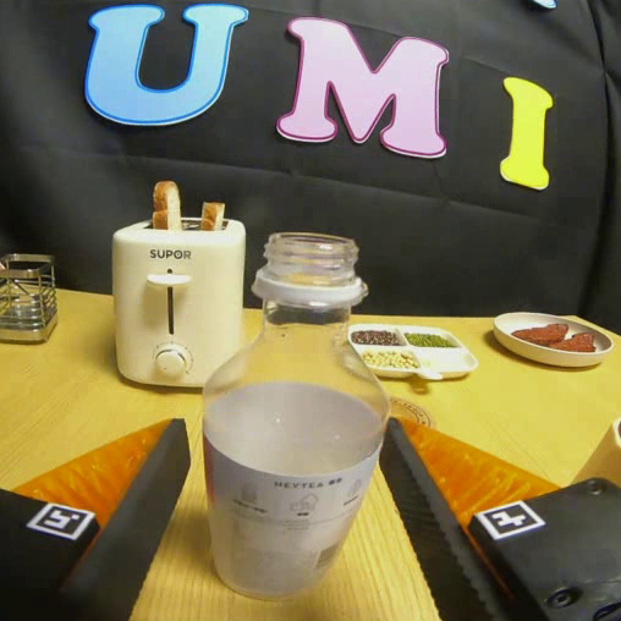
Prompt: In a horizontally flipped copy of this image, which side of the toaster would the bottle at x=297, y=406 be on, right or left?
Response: left

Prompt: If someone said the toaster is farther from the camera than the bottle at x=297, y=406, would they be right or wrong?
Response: right

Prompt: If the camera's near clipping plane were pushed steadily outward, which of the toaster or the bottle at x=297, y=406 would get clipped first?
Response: the bottle

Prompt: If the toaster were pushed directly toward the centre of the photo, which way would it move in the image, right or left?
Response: right

